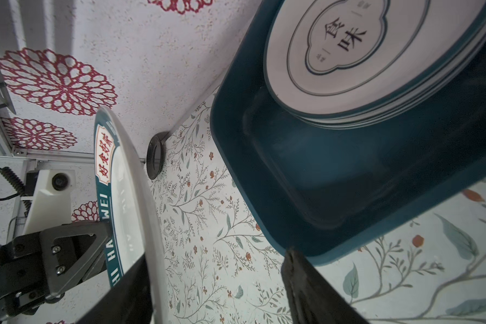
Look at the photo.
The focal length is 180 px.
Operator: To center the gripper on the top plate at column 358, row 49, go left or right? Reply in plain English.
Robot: Pretty sure it's right.
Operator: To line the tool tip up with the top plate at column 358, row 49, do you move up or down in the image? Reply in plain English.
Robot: Needs to go up.
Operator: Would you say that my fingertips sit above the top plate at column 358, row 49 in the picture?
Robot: No.
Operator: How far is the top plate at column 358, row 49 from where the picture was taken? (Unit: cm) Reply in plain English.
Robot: Around 16.5 cm.
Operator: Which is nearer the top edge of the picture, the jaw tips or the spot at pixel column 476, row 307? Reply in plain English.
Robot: The jaw tips are nearer the top of the picture than the spot at pixel column 476, row 307.
